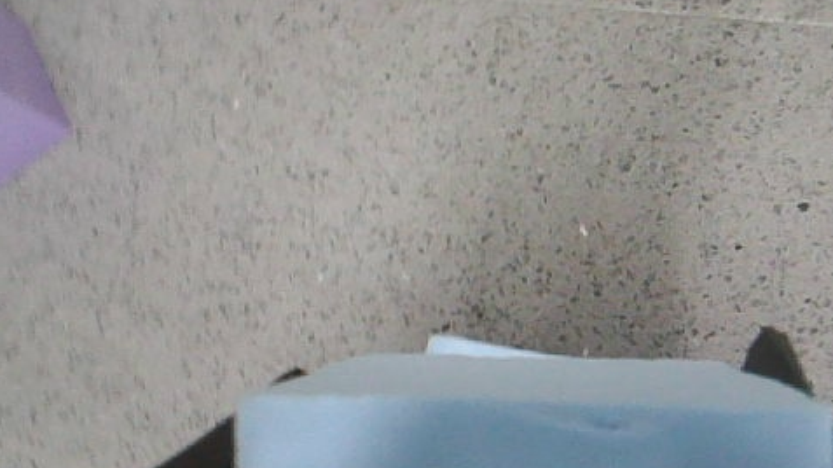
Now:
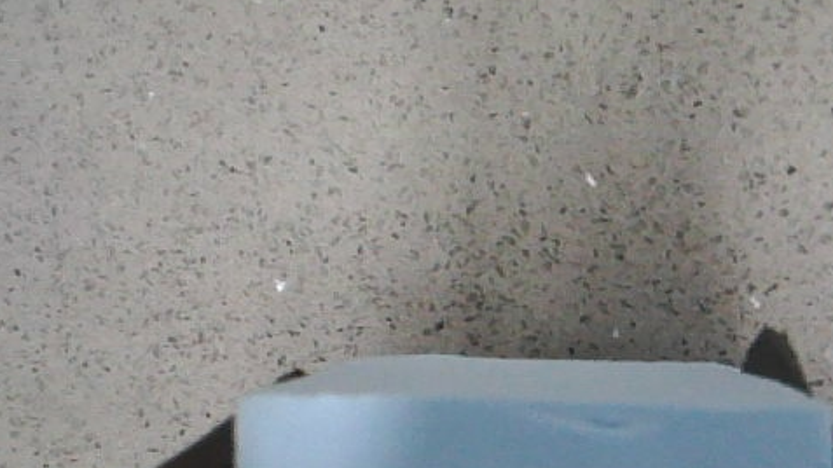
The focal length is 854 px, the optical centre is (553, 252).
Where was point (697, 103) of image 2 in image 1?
[675, 185]
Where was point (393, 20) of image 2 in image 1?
[447, 79]
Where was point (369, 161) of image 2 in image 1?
[409, 188]
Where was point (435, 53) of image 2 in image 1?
[476, 111]
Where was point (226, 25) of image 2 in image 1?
[308, 60]
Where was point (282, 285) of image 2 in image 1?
[321, 276]
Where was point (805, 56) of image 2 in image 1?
[761, 163]
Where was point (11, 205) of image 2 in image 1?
[99, 175]
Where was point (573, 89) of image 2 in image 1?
[581, 158]
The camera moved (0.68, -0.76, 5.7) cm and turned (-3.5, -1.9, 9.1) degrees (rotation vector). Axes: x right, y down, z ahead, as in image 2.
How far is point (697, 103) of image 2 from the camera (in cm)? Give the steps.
Same point in image 1: (675, 185)
Lens distortion: small
Corrected for the turn = (675, 185) rotated by (3.5, 1.9, -9.1) degrees = (688, 111)
Parallax in x = 688 - 697 = -9 px, too small to triangulate
Depth by eye ≈ 21.4 cm
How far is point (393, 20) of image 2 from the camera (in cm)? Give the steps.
Same point in image 1: (447, 79)
Lens distortion: small
Corrected for the turn = (447, 79) rotated by (3.5, 1.9, -9.1) degrees = (444, 42)
Parallax in x = 444 - 393 = 51 px
Pixels from centre = 444 - 553 = -109 px
Depth = (focal length * move right - pixels from centre * move ahead) / parallax = (854 * 0.68 - (-109) * 5.7) / 51 = (580.72 - (-621.3)) / 51 = 1202.02 / 51 = 23.6 cm
